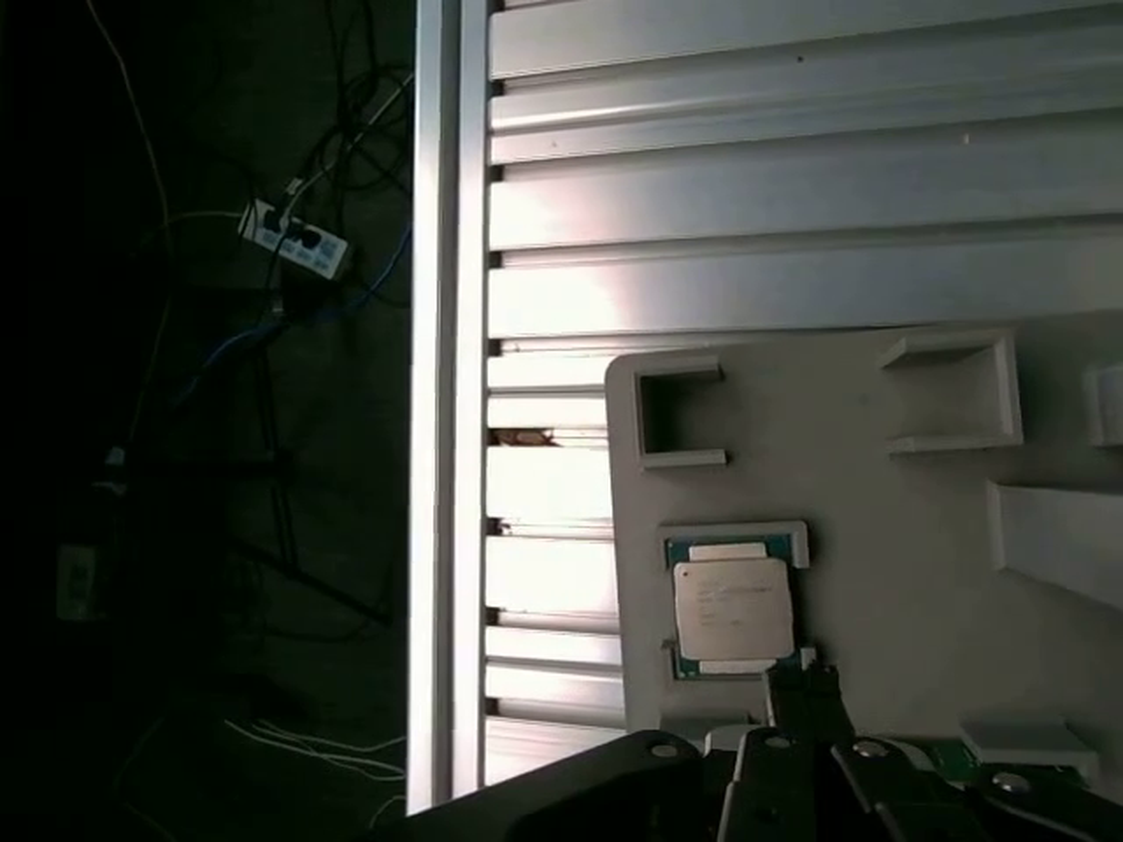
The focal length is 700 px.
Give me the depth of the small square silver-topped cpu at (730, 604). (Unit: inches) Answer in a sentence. Measured from the camera, the small square silver-topped cpu at (730, 604) is 10.3 in away.
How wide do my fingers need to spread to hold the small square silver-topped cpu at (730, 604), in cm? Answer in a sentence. The true width of the small square silver-topped cpu at (730, 604) is 4.2 cm.
